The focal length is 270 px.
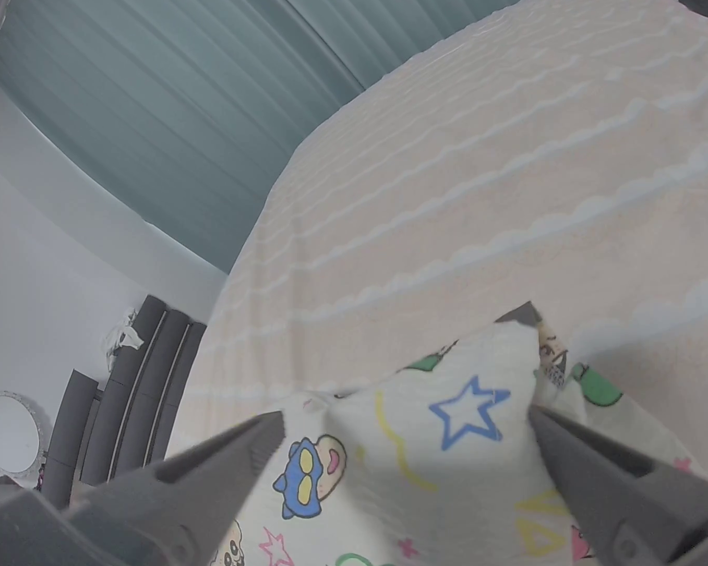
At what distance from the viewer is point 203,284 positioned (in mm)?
1943

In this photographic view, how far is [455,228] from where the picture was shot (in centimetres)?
19.2

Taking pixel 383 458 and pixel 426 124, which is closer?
pixel 383 458

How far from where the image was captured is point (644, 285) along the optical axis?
0.265 feet

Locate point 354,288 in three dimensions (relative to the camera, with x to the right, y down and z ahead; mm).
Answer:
(0, 5, 240)

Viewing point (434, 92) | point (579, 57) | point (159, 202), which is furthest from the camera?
point (159, 202)

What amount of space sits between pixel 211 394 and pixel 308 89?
128.9cm

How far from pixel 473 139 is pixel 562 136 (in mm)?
96

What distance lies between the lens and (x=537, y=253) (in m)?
0.13

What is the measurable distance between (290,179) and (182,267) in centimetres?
154.6

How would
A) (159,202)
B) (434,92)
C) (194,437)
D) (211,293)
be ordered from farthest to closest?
(211,293) → (159,202) → (434,92) → (194,437)

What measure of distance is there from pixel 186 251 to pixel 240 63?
4.499 ft

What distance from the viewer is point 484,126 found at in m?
0.24

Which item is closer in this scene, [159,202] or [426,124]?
[426,124]

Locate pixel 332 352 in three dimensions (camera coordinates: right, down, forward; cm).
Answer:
(-1.8, 5.5, 21.3)

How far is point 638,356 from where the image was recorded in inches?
2.85

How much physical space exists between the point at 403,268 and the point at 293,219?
33.0 centimetres

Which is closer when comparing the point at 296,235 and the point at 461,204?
the point at 461,204

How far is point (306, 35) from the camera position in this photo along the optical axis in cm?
90.7

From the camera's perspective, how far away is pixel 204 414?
33.4cm

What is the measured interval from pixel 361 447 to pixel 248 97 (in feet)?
4.96

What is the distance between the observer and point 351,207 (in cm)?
34.0

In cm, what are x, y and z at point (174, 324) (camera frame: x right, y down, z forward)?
(-121.7, 27.5, 166.3)
